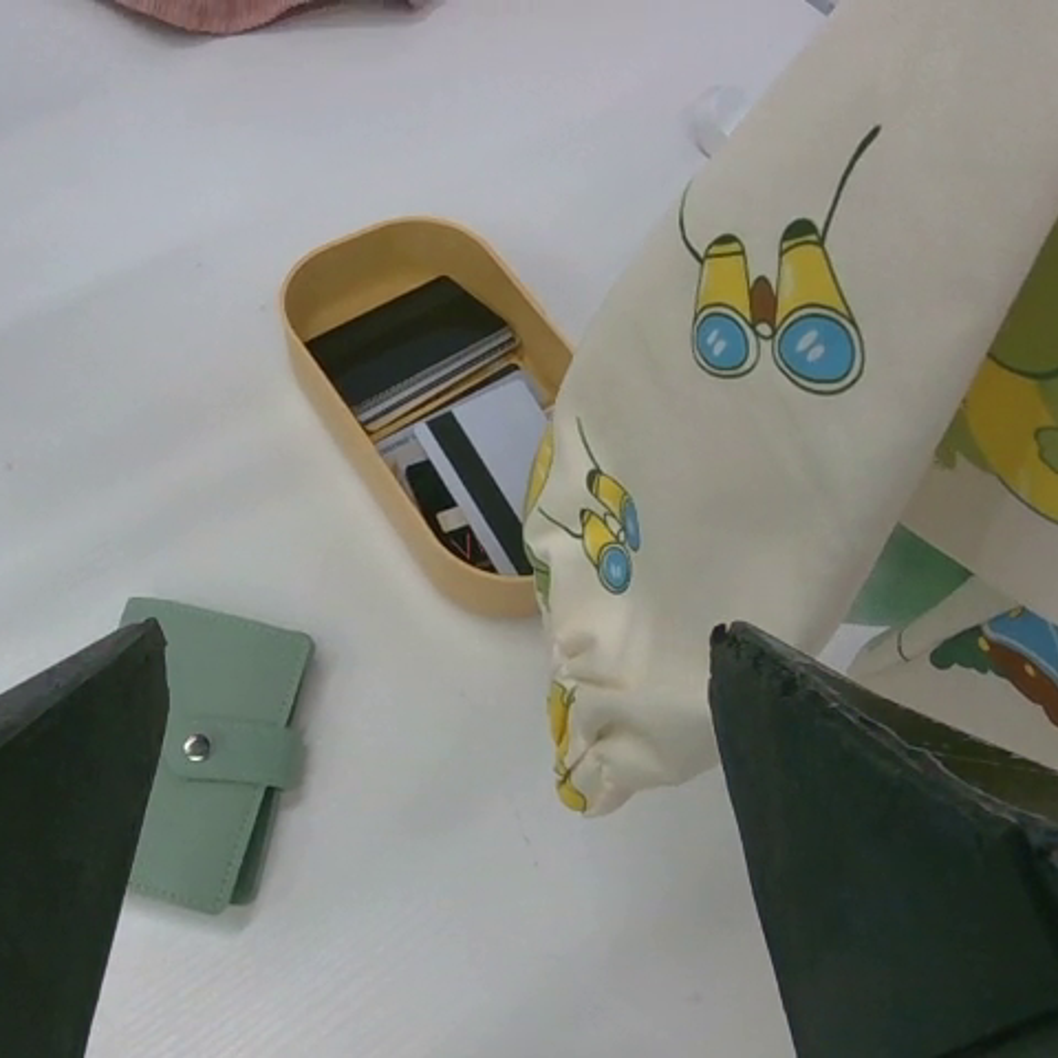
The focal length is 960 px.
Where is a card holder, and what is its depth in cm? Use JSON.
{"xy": [239, 660], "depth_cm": 35.7}
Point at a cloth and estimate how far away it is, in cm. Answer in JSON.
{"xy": [997, 258], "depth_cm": 10.5}
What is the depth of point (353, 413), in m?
0.405
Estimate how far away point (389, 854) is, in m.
0.343
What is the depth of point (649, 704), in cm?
20.5
